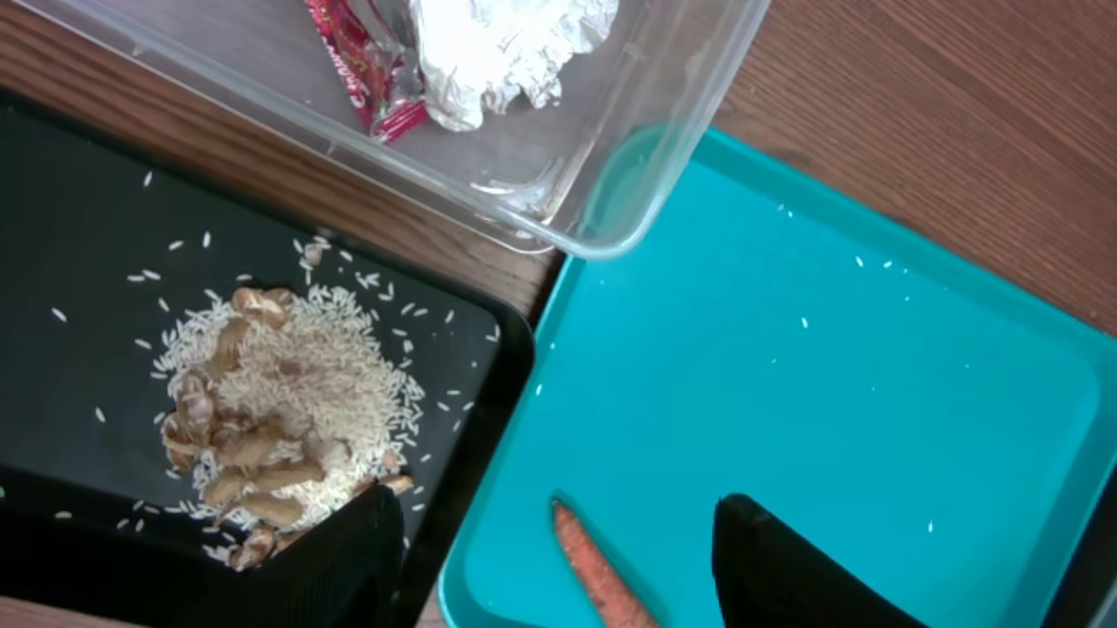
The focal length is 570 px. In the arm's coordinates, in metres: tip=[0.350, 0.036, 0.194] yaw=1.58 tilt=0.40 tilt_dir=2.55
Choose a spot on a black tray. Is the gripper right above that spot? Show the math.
Black tray: at (98, 206)
Going straight down, the gripper lands at: (466, 333)
Offset right in the image: about -0.156 m
Offset up in the image: about 0.059 m
Image right, in the arm's axes = (cos(yaw), sin(yaw)) = (cos(1.58), sin(1.58)) = (-0.009, 1.000)
Image up, in the arm's axes = (-sin(yaw), cos(yaw)) = (-1.000, -0.009)
Move = offset right * image right + offset up * image up = -0.156 * (-0.009, 1.000) + 0.059 * (-1.000, -0.009) = (-0.058, -0.157) m
New position = tip + move = (0.350, 0.036) + (-0.058, -0.157) = (0.292, -0.121) m
Distance to move = sqrt((-0.058)^2 + (-0.157)^2) = 0.167 m
Lined up (within 0.02 m)? 0.167 >= 0.02, so no
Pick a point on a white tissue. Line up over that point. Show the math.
White tissue: at (498, 44)
Going straight down, the gripper lands at: (466, 333)
Offset right in the image: about 0.010 m
Offset up in the image: about 0.127 m
Image right, in the arm's axes = (cos(yaw), sin(yaw)) = (cos(1.58), sin(1.58)) = (-0.009, 1.000)
Image up, in the arm's axes = (-sin(yaw), cos(yaw)) = (-1.000, -0.009)
Move = offset right * image right + offset up * image up = 0.010 * (-0.009, 1.000) + 0.127 * (-1.000, -0.009) = (-0.127, 0.009) m
New position = tip + move = (0.350, 0.036) + (-0.127, 0.009) = (0.223, 0.045) m
Distance to move = sqrt((-0.127)^2 + 0.009^2) = 0.127 m
Lined up before the move (within 0.02 m)? 0.127 >= 0.02, so no
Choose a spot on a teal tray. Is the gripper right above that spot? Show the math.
Teal tray: at (793, 363)
Going straight down, the gripper lands at: (466, 333)
Offset right in the image: about 0.187 m
Offset up in the image: about -0.023 m
Image right, in the arm's axes = (cos(yaw), sin(yaw)) = (cos(1.58), sin(1.58)) = (-0.009, 1.000)
Image up, in the arm's axes = (-sin(yaw), cos(yaw)) = (-1.000, -0.009)
Move = offset right * image right + offset up * image up = 0.187 * (-0.009, 1.000) + (-0.023) * (-1.000, -0.009) = (0.021, 0.187) m
New position = tip + move = (0.350, 0.036) + (0.021, 0.187) = (0.371, 0.223) m
Distance to move = sqrt(0.021^2 + 0.187^2) = 0.188 m
Lined up (within 0.02 m)? 0.188 >= 0.02, so no
